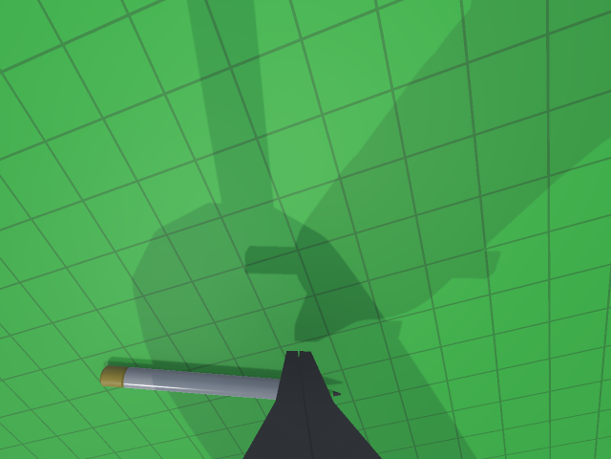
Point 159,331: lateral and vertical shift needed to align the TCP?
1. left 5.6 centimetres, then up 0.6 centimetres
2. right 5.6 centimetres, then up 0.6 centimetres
1. left 5.6 centimetres, then up 0.6 centimetres
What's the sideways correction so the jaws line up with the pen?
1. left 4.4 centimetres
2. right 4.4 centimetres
1. left 4.4 centimetres
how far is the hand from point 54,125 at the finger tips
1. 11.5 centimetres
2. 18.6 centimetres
1. 11.5 centimetres
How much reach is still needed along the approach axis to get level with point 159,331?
0.9 centimetres
